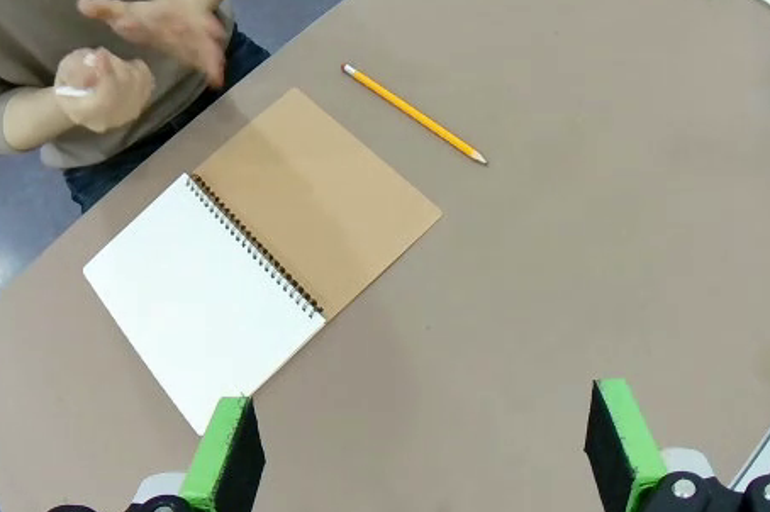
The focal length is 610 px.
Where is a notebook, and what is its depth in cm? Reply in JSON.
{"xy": [263, 241], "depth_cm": 54.5}
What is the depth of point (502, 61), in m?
0.591
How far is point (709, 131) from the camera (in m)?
0.522
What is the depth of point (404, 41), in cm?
62.2
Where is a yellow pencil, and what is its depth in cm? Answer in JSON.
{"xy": [370, 83], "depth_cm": 59.7}
